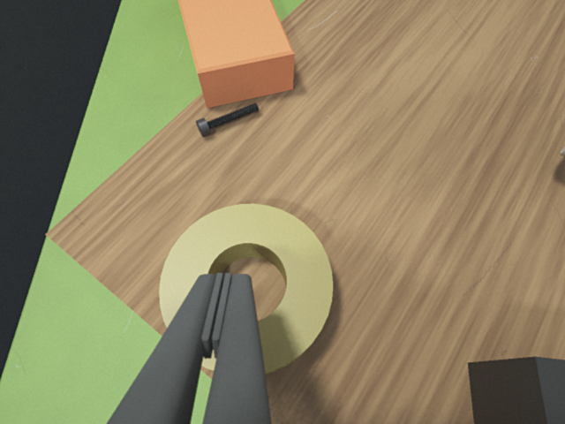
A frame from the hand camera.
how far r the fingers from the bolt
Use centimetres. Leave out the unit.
10.8
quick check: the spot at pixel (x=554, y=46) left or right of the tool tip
right
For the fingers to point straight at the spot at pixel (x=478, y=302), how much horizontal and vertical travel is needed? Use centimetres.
right 10.5, then down 3.7
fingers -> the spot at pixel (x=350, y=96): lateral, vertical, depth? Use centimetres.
right 6.0, then up 3.6, then forward 12.5
